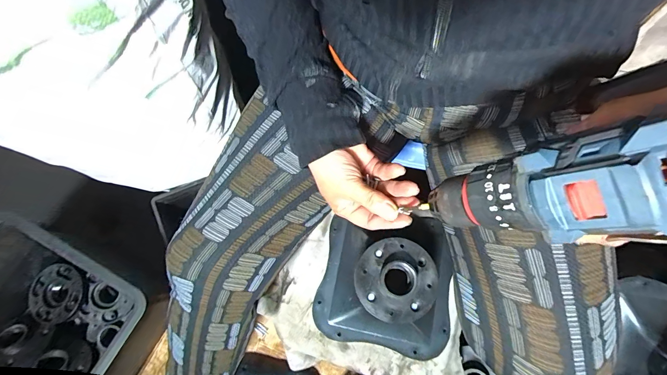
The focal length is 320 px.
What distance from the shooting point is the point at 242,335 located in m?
0.45

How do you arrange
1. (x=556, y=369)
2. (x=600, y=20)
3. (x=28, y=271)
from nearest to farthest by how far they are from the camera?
(x=600, y=20)
(x=556, y=369)
(x=28, y=271)

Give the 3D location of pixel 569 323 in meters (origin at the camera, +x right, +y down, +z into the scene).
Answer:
(0.240, 0.139, 0.324)

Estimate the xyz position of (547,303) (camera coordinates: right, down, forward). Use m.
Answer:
(0.221, 0.120, 0.329)

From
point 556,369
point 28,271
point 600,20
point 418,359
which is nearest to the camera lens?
point 600,20

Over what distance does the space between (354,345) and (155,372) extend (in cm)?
47.0

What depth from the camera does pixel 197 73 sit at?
46.5 centimetres

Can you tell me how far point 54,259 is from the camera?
0.58m

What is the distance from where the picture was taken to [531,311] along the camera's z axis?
33.3 cm

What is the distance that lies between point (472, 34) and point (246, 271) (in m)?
0.34

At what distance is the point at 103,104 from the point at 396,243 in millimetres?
433

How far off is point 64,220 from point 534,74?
834mm

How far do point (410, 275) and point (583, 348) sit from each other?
180mm

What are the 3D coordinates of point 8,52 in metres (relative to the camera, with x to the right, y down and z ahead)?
(-0.299, -0.124, 0.293)

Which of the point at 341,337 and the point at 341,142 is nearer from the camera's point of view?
the point at 341,142

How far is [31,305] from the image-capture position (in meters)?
0.56

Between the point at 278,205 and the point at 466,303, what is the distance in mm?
258

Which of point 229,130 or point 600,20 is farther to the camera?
point 229,130

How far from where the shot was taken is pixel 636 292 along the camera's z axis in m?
0.40

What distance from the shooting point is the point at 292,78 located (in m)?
0.32

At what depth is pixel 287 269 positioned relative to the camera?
1.494ft

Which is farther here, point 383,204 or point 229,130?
point 229,130

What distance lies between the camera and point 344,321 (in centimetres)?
42.5
